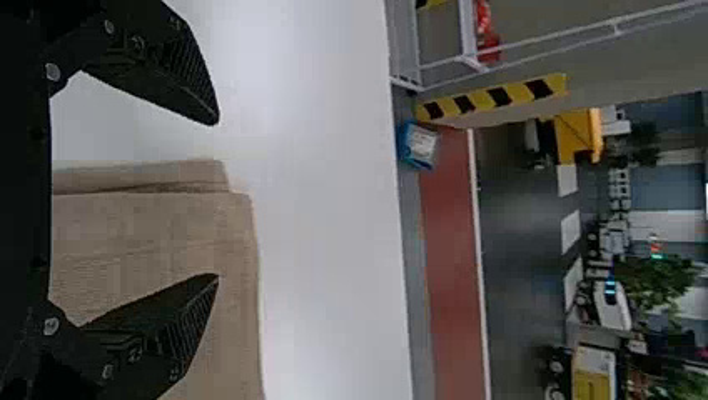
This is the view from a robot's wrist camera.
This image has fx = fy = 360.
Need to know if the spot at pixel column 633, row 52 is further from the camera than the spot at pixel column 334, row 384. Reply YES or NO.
YES.

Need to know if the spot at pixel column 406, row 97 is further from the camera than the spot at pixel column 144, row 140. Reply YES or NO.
YES.

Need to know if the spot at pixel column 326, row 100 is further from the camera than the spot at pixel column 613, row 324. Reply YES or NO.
NO.

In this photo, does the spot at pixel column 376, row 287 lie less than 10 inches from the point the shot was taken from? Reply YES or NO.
NO.

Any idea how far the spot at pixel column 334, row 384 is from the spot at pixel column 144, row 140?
Approximately 11.6 inches.

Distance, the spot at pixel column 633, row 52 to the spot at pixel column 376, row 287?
Approximately 66.9 inches.

